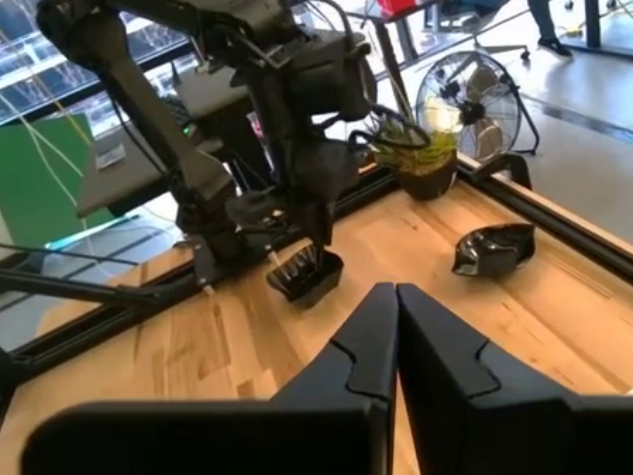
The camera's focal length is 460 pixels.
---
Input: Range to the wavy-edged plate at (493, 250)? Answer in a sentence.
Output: Its depth is about 20.3 inches.
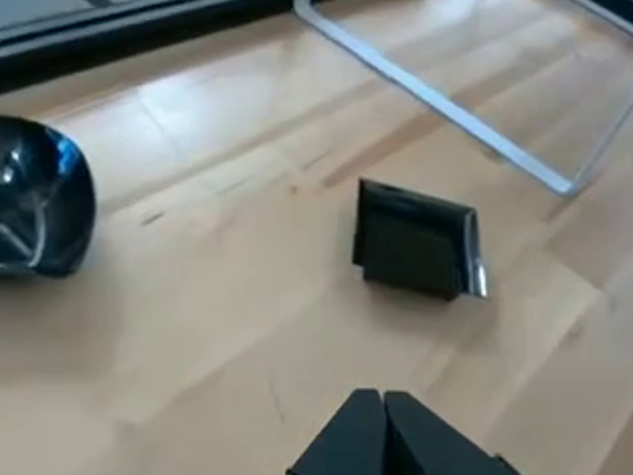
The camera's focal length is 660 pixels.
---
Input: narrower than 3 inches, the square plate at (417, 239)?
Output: Yes
